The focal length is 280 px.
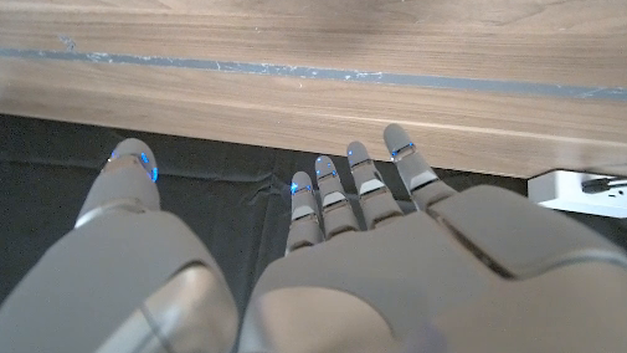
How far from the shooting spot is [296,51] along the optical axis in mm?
270

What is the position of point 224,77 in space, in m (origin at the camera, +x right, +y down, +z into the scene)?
(-0.112, -0.113, 0.335)

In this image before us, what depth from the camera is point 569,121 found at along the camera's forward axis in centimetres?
31.2

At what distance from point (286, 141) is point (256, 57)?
229mm

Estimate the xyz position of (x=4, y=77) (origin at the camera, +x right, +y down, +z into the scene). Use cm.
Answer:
(-52.4, -15.4, 44.2)

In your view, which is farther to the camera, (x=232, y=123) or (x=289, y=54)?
(x=232, y=123)

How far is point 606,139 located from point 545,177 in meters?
0.122

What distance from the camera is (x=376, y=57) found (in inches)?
10.32

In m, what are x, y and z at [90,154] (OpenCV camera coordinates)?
(-0.518, -0.047, 0.615)

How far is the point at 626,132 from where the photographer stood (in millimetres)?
317

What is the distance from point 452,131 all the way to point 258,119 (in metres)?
0.281

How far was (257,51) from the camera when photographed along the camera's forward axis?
279mm

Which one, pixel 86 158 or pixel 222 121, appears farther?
pixel 86 158

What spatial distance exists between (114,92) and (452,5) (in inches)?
18.87

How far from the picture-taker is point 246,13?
232 millimetres

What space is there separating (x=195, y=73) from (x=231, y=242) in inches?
11.72

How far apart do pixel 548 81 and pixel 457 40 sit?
102 millimetres

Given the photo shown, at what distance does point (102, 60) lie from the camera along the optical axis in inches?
13.47

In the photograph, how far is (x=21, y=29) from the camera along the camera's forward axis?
0.303 meters

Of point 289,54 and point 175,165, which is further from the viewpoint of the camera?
point 175,165

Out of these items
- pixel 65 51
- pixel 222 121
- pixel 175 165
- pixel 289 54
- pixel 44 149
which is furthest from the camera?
pixel 44 149

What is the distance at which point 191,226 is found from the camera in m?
0.539

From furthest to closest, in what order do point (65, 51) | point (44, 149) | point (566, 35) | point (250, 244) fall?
point (44, 149), point (250, 244), point (65, 51), point (566, 35)
